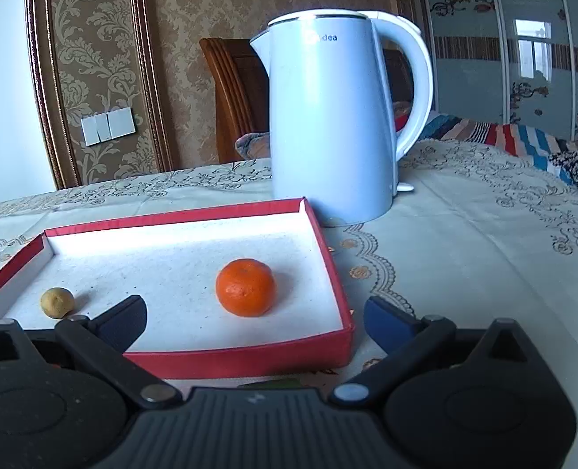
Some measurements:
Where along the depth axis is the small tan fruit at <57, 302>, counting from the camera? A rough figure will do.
9 inches
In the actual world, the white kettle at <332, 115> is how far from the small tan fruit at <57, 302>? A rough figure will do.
12 inches
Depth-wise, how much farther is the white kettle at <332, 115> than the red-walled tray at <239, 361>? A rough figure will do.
6 inches
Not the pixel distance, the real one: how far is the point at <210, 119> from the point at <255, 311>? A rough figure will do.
45 inches
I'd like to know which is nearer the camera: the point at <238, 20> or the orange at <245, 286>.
The orange at <245, 286>
